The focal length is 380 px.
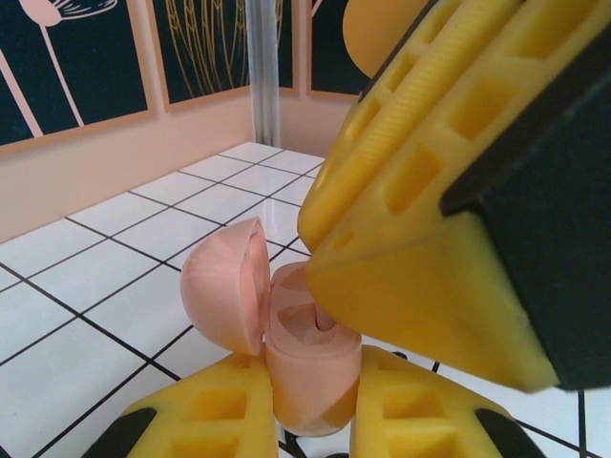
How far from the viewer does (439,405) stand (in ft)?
0.226

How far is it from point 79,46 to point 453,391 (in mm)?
576

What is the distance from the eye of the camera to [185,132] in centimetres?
65.8

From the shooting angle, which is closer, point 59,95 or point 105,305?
point 105,305

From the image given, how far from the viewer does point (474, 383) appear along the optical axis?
11.38 inches

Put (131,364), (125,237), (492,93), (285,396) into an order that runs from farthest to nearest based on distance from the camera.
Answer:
1. (125,237)
2. (131,364)
3. (285,396)
4. (492,93)

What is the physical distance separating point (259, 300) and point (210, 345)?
262 mm

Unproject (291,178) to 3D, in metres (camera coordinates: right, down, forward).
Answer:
(-0.020, -0.087, 0.633)

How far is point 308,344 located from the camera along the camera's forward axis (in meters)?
0.077

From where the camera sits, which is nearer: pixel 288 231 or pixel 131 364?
pixel 131 364

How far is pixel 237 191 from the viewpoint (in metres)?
0.587

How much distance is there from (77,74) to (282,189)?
1.023 ft

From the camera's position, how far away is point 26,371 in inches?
11.68

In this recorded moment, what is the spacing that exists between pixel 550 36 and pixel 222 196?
55.0 cm

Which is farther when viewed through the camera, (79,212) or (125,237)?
(79,212)

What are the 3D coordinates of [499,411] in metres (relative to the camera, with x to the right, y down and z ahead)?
(0.034, 0.031, 0.065)

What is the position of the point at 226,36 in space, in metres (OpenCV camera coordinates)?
(-0.140, -0.353, 0.681)

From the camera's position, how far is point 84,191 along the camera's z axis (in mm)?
529

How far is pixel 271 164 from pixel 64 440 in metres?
0.522

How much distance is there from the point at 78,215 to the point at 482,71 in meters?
0.576

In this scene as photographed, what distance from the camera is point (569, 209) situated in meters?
0.037

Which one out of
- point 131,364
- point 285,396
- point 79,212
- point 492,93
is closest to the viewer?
point 492,93

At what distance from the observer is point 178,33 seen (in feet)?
1.942
